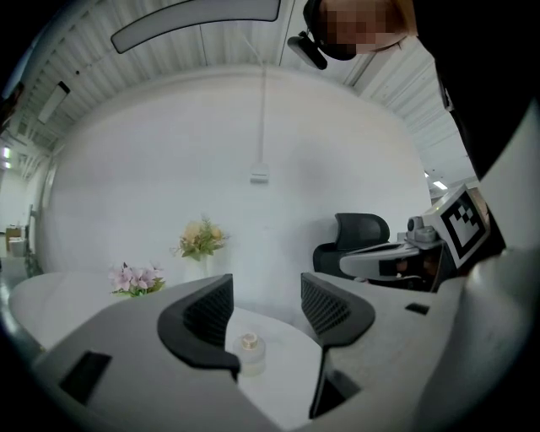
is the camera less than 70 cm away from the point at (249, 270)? Yes
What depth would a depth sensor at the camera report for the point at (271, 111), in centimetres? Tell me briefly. 68.5 cm.
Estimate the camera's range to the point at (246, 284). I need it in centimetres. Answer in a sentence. I'd say 52.0 cm.
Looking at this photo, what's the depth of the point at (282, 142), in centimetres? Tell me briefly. Estimated at 65.5 cm.
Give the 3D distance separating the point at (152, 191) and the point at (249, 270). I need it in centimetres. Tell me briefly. Looks like 64.2 cm.
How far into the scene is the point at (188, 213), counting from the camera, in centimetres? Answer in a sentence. The point at (188, 213) sits about 53.5 cm away.
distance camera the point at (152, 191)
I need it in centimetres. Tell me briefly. Roughly 52.1 cm.
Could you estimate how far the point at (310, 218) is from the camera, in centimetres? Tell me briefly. 60.5 cm from the camera.
